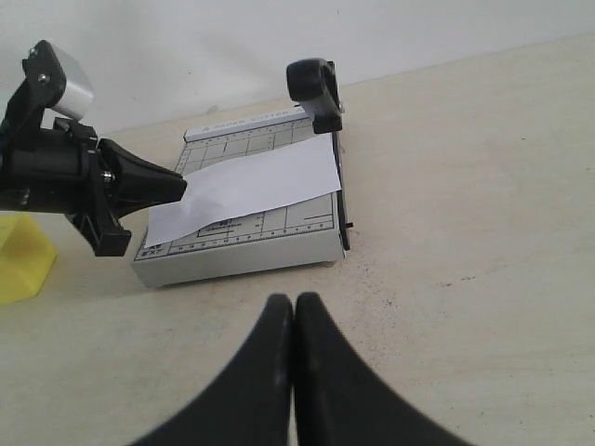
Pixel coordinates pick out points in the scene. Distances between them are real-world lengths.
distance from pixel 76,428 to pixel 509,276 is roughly thirty-two centimetres
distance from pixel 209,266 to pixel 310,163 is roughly fourteen centimetres
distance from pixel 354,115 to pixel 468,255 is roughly twenty-eight centimetres
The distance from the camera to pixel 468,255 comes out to thirty-five centimetres.
